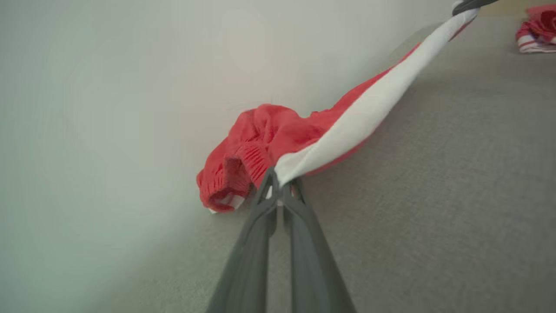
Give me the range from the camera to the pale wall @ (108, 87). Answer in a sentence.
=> In camera coordinates, the pale wall @ (108, 87) has a depth of 23.6 cm.
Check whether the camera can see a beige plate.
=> Nope.
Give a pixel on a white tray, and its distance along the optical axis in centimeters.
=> I don't see any white tray in this image.
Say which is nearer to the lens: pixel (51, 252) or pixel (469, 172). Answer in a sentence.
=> Of the two, pixel (51, 252) and pixel (469, 172), the one nearest the camera is pixel (469, 172).
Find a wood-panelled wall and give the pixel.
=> No wood-panelled wall in view, so I can't say.
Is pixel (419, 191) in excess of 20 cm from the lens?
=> Nope.
